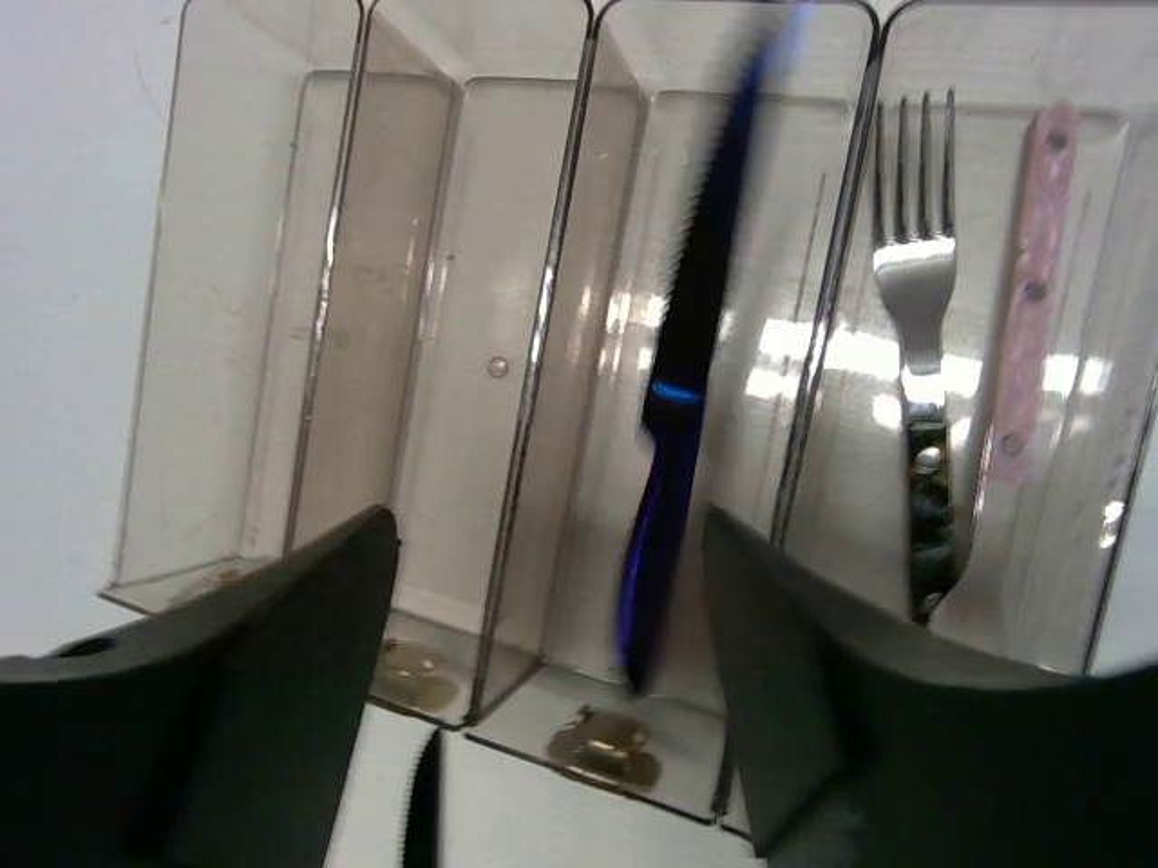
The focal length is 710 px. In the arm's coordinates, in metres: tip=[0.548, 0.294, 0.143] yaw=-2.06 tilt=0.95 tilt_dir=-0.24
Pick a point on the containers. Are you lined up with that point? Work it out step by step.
Containers: at (346, 272)
Going straight down, the gripper lands at: (668, 496)
Offset right in the picture ≈ -0.101 m
Offset up in the picture ≈ 0.077 m
Picture right, in the arm's axes = (cos(yaw), sin(yaw)) = (cos(-2.06), sin(-2.06)) = (-0.470, -0.883)
Picture up, in the arm's axes = (-sin(yaw), cos(yaw)) = (0.883, -0.470)
Move = offset right × picture right + offset up × picture up = -0.101 × (-0.470, -0.883) + 0.077 × (0.883, -0.470) = (0.115, 0.053) m
Goal = tip + move = (0.548, 0.294) + (0.115, 0.053) = (0.663, 0.347) m
Distance to move = √(0.115² + 0.053²) = 0.127 m
Lined up (within 0.02 m)? 0.127 ≥ 0.02, so no
